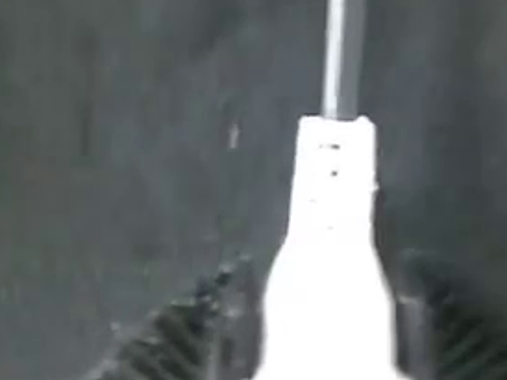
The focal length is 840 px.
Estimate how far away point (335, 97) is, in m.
0.13
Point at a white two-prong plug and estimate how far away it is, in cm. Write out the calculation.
Pixel: (326, 353)
Edges: (266, 286), (395, 313)
Size in the image = √((395 − 266)² + (313 − 286)²) = 132 px
Physical size ≈ 1.9 cm
Depth = focal length × physical size / size in the image = 840 × 1.9 / 132 = 12.1 cm
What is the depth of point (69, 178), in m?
0.15
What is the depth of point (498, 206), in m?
0.15
